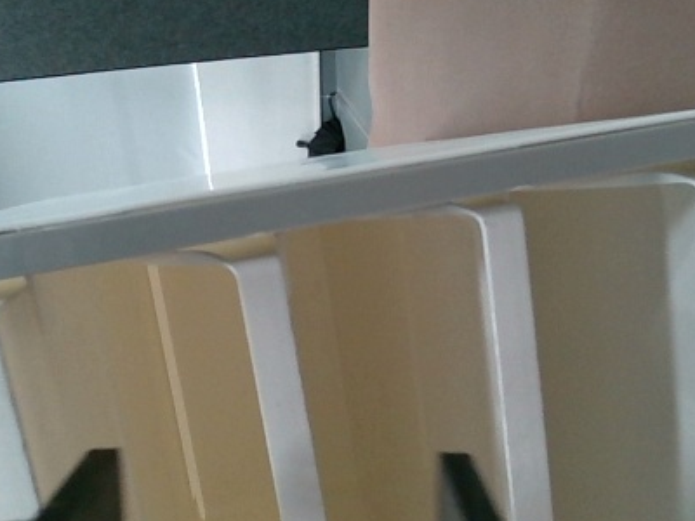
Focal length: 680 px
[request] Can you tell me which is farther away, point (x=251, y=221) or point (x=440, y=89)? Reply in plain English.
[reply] That's point (x=440, y=89).
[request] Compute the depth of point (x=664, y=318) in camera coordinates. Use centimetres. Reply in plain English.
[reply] It's 22.7 centimetres away.
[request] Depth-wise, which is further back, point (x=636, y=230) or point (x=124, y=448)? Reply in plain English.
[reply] The farther one is point (x=124, y=448).
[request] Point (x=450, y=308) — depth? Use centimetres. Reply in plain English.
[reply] Roughly 22.4 centimetres.
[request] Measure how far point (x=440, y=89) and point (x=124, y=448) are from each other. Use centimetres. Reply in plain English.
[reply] Looks like 31.6 centimetres.
